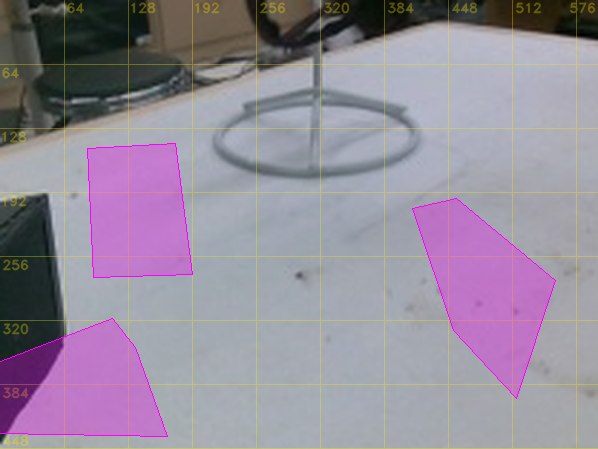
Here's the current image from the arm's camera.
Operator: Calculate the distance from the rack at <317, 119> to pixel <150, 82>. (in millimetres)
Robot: 915
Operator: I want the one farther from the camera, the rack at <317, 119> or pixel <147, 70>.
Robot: pixel <147, 70>
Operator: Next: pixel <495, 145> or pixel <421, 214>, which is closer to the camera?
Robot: pixel <421, 214>
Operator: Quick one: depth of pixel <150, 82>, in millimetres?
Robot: 1233
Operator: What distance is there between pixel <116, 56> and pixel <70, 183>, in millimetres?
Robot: 1141
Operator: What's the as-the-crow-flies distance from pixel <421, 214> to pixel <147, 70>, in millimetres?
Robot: 1087
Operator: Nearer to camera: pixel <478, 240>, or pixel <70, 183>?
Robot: pixel <478, 240>
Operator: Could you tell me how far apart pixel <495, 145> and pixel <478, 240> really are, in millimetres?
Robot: 123
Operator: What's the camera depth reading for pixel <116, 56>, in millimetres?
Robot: 1410
